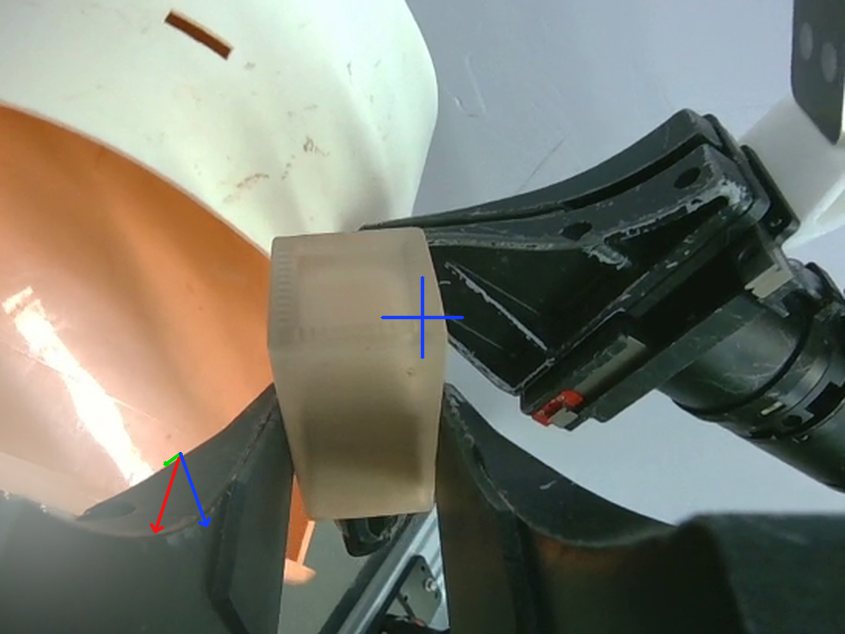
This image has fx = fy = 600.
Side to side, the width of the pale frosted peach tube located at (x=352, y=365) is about 31 mm.
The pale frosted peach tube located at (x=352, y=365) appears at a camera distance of 105 mm.
